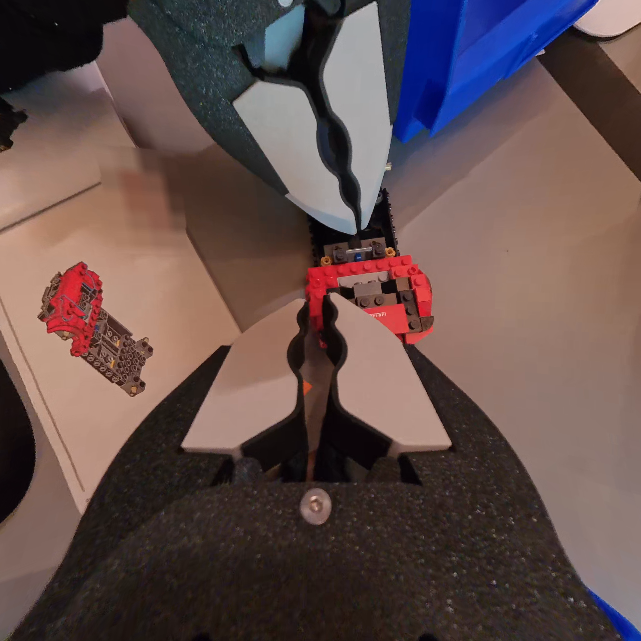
camera depth of point [571, 300]	178 mm
farther-by point [32, 292] vs point [480, 430]	104 mm
point [488, 201] / point [386, 27] distance	129 mm
point-to-point distance point [32, 292]–point [335, 449]	214 mm
point [488, 201]/point [380, 142] closer to camera	point [380, 142]
more distant: point [335, 449] or point [386, 27]	point [335, 449]
